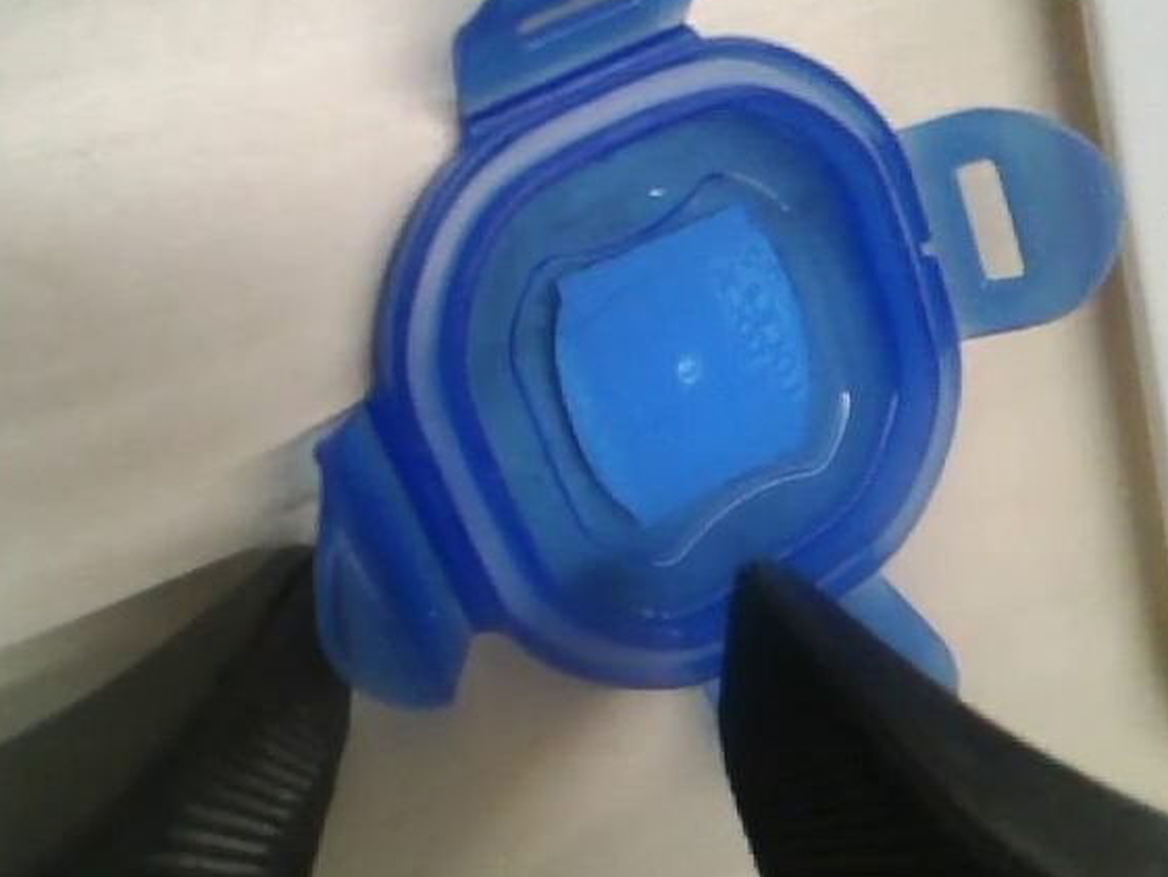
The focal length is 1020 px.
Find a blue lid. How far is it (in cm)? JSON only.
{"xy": [686, 296], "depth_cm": 13.7}
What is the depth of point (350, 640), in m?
0.121
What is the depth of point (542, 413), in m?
0.130
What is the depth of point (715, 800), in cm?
14.9
